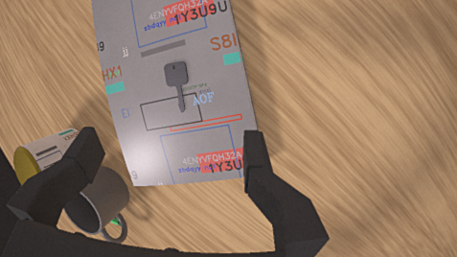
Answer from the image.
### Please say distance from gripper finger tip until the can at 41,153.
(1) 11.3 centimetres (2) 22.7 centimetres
2

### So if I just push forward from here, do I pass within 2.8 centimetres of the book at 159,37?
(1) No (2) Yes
1

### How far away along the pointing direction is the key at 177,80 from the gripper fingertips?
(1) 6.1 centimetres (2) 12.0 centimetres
2

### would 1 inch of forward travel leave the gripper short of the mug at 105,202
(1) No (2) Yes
2

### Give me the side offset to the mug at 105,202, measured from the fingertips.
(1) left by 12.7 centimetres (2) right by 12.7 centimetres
1

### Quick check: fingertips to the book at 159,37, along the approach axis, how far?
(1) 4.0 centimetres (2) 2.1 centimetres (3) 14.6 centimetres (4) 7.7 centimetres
3

